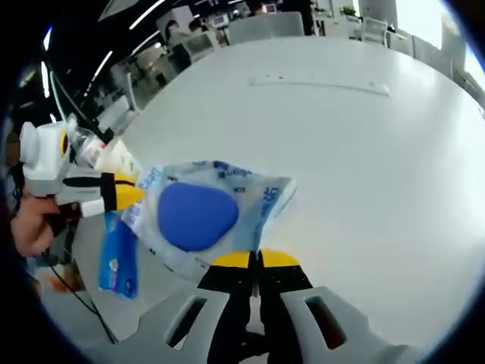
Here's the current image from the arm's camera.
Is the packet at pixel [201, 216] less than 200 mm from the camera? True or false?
True.
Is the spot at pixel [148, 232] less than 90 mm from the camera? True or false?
False.
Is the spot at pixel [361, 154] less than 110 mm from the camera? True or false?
False.
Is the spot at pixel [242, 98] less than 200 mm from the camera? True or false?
False.
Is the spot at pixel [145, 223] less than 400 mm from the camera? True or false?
True.
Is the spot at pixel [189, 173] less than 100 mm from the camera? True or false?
False.
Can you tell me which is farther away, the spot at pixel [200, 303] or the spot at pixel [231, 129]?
The spot at pixel [231, 129].
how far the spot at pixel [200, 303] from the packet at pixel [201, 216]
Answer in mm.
108 mm.
